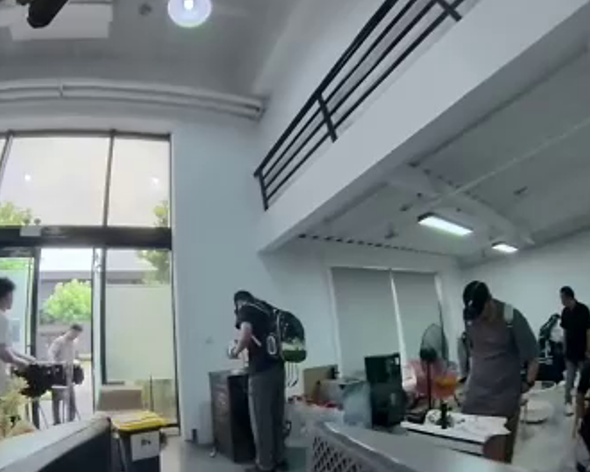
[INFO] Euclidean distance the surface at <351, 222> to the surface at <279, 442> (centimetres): 269
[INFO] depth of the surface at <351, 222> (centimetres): 366
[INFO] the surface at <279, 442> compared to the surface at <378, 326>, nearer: surface at <279, 442>
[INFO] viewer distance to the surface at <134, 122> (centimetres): 348
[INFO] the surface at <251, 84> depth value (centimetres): 414
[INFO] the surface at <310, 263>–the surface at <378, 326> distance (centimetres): 152
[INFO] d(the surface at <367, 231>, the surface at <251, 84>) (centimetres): 280
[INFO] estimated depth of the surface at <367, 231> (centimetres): 403
